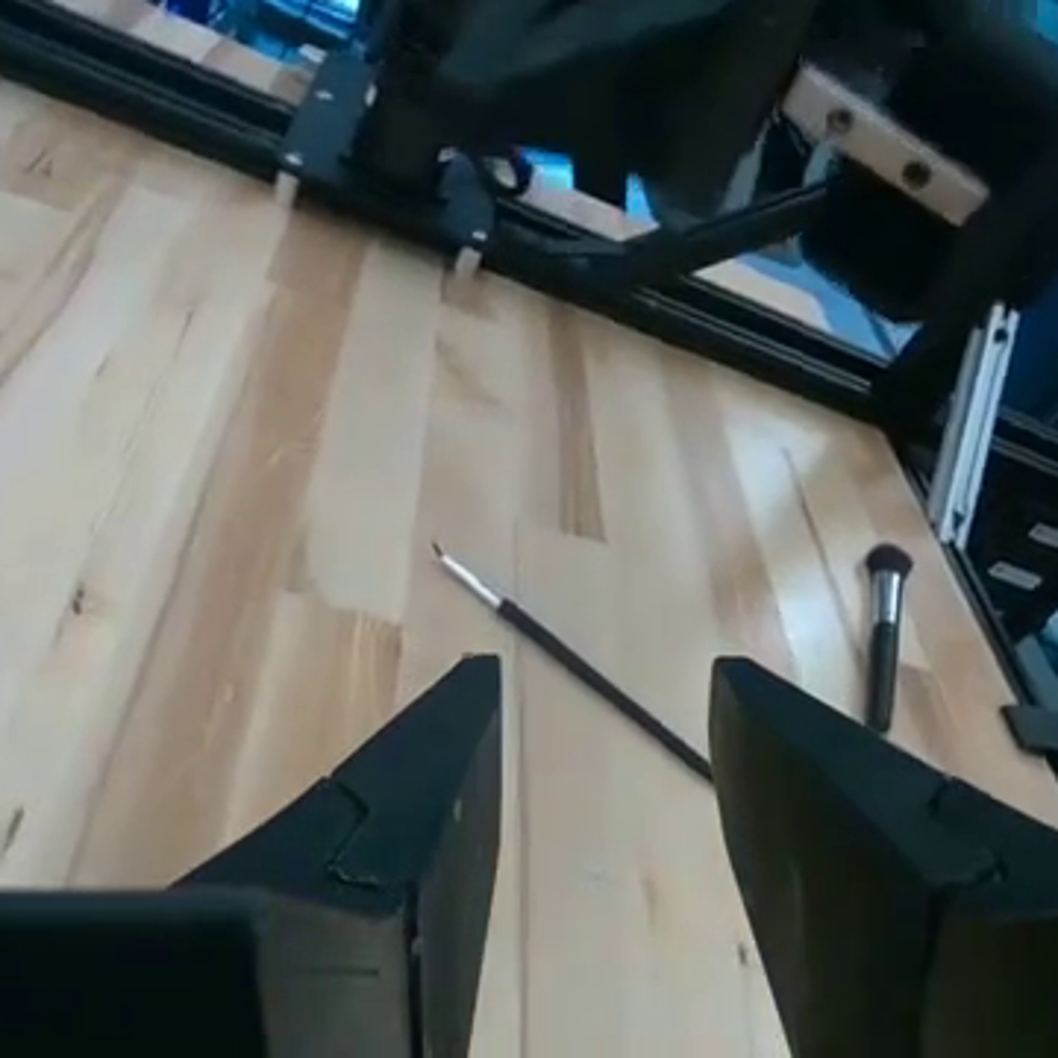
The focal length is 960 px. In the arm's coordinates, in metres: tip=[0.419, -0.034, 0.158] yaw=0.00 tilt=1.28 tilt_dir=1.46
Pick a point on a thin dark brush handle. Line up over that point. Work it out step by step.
Thin dark brush handle: at (515, 615)
Going straight down, the gripper lands: below the picture
Offset right in the picture ≈ 0.044 m
Offset up in the picture ≈ 0.195 m
Picture right, in the arm's axes = (cos(yaw), sin(yaw)) = (cos(0.00), sin(0.00)) = (1.000, 0.000)
Picture up, in the arm's axes = (-sin(yaw), cos(yaw)) = (0.000, 1.000)
Move = offset right × picture right + offset up × picture up = 0.044 × (1.000, 0.000) + 0.195 × (0.000, 1.000) = (0.044, 0.195) m
New position = tip + move = (0.419, -0.034) + (0.044, 0.195) = (0.463, 0.161) m
Length of the move = √(0.044² + 0.195²) = 0.200 m
Already lined up (within 0.02 m)? 0.200 ≥ 0.02, so no
